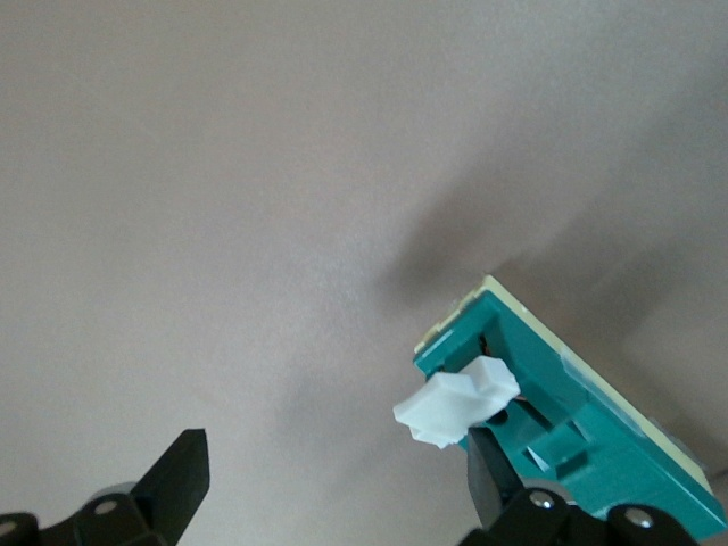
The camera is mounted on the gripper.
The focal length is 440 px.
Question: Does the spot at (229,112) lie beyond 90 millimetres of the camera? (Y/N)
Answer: Y

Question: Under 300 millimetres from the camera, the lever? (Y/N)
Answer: Y

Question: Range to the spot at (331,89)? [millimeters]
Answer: 183

